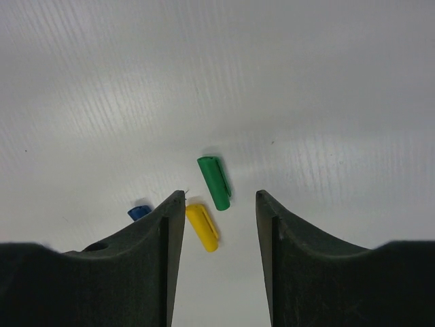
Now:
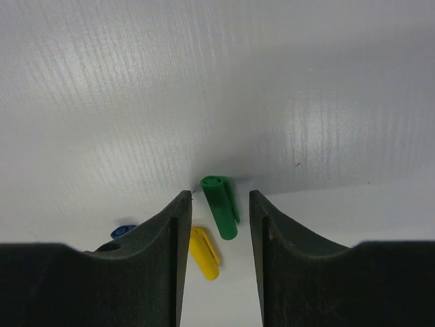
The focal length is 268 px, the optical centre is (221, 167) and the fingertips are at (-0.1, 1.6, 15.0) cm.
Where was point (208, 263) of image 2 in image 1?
[207, 236]
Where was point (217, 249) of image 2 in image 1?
[215, 224]
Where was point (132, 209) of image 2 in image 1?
[144, 192]
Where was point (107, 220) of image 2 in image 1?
[123, 202]
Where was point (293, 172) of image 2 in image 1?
[270, 148]
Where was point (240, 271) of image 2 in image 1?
[239, 245]
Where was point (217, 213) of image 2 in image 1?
[212, 186]
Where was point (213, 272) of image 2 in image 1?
[212, 244]
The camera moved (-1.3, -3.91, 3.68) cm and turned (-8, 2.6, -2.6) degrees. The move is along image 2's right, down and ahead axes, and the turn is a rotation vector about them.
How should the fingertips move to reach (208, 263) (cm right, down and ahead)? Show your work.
In image 1: (207, 236)
Lens distortion: small
With the camera's turn undone = (207, 236) rotated by (8, -2.6, 2.6) degrees = (193, 196)
Disparity in y = 196 − 263 = -67 px
Pixels from centre = 196 − 167 = 29 px
Depth = (focal length × move down − pixels from centre × move ahead) ÷ disparity = (268 × (-3.91) − 29 × 3.68) ÷ (-67) = (-1047.88 − 106.72) ÷ (-67) = -1154.6 ÷ (-67) = 17.2 cm
Right of the camera = (x − centre x) × depth ÷ focal length = (208 − 221) × 17.2 ÷ 268 = -0.8 cm
Down from the camera = (y − centre y) × depth ÷ focal length = (263 − 167) × 17.2 ÷ 268 = 6.2 cm
Offset = (right, down, depth) − fingertips = (-0.8, 6.2, 17.2) − (-0.1, 1.6, 15.0) = (-0.7, 4.6, 2.2) cm
If I closed now, would that point be between the fingertips? no
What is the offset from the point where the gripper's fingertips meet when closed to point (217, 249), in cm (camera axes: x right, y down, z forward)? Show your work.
In image 1: (215, 224)
Lens distortion: small
With the camera's turn undone = (215, 224) rotated by (8, -2.6, 2.6) degrees = (201, 185)
Disparity in y = 185 − 249 = -64 px
Pixels from centre = 185 − 167 = 18 px
Depth = (focal length × move down − pixels from centre × move ahead) ÷ disparity = (268 × (-3.91) − 18 × 3.68) ÷ (-64) = (-1047.88 − 66.24) ÷ (-64) = -1114.12 ÷ (-64) = 17.4 cm
Right of the camera = (x − centre x) × depth ÷ focal length = (217 − 221) × 17.4 ÷ 268 = -0.3 cm
Down from the camera = (y − centre y) × depth ÷ focal length = (249 − 167) × 17.4 ÷ 268 = 5.3 cm
Offset = (right, down, depth) − fingertips = (-0.3, 5.3, 17.4) − (-0.1, 1.6, 15.0) = (-0.2, 3.7, 2.4) cm
If I closed now, would that point be between the fingertips? no
